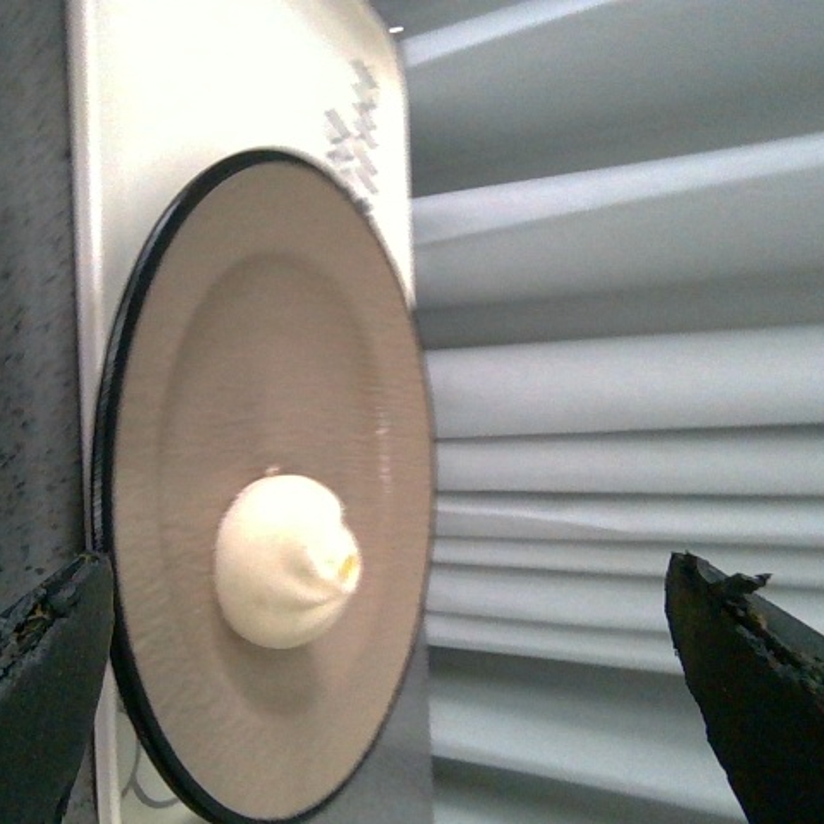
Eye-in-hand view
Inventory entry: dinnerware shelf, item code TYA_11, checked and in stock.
Input: Ignoring left-right and up-down, how far ahead of the fingers along the gripper's axis is the bun located at (282, 562)? (Unit: inches)
Output: 3.4 in
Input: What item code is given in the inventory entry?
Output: The item code is TYA_11.
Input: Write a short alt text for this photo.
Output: A pale, bun-like item sits on a dark-rimmed plate in front of grey folded fabric.
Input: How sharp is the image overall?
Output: Somewhat soft and blurry
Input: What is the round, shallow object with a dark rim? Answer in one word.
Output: Plate
